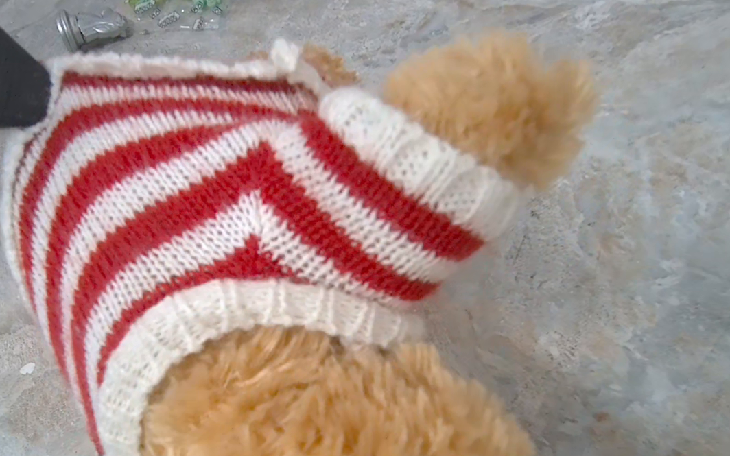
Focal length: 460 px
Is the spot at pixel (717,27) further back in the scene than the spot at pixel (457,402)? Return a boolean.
True
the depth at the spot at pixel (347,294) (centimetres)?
10.6
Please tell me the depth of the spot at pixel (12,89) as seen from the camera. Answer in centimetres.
12.6
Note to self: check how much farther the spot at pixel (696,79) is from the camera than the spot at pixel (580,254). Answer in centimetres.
5.4
